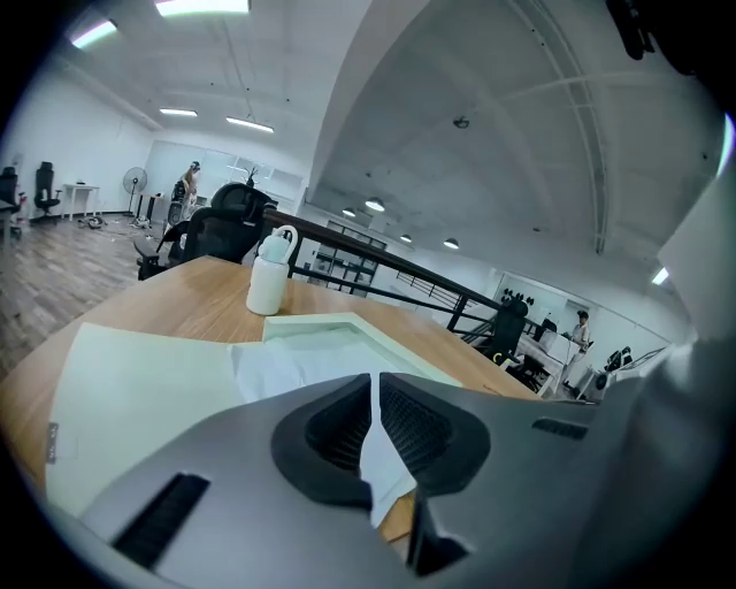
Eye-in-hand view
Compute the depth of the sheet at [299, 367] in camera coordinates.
Approx. 10.4 in.

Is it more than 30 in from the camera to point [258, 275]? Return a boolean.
False

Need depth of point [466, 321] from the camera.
Approx. 158.3 in.

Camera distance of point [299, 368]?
Approx. 10.3 in.

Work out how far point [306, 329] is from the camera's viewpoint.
Approx. 13.3 in.

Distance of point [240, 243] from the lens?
Approx. 30.4 in.

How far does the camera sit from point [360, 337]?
Approx. 15.4 in.

